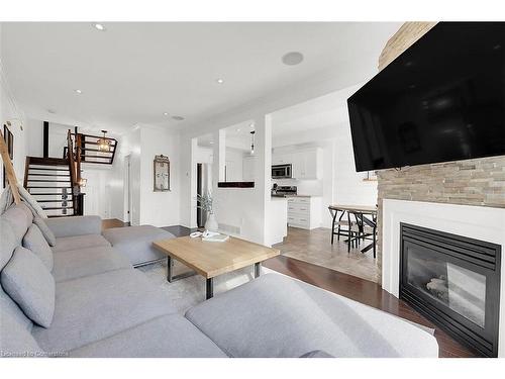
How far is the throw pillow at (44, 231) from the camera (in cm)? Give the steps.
Opposite edges: (35, 216), (55, 244)
True span ~ 35.9 cm
Apparent span = sqrt((55 - 35)**2 + (244 - 216)**2) = 34 px
Focal length ~ 220 px
Distance = focal length * true span / apparent span = 220 * 35.9 / 34 = 232.3 cm
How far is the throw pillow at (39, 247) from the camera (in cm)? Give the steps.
Opposite edges: (23, 237), (53, 265)
True span ~ 30.9 cm
Apparent span = sqrt((53 - 23)**2 + (265 - 237)**2) = 41 px
Distance = focal length * true span / apparent span = 220 * 30.9 / 41 = 165.8 cm
